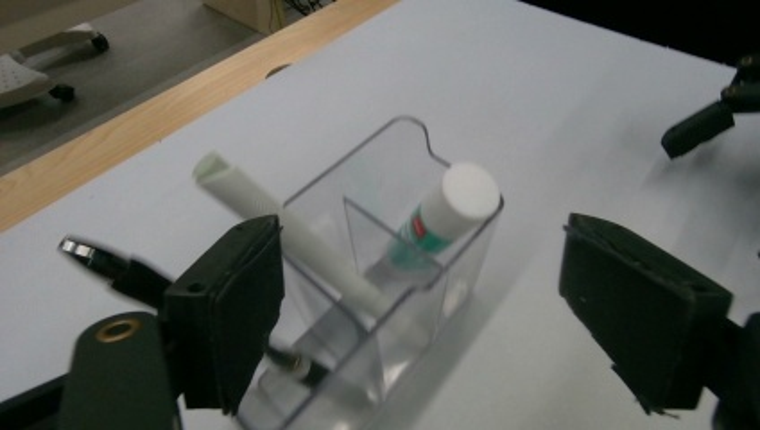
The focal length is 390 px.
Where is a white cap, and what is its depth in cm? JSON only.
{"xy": [463, 201], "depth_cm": 17.1}
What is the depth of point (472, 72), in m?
0.37
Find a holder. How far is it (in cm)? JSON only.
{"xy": [355, 205], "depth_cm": 18.0}
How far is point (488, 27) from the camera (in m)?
0.42
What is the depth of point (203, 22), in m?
1.75
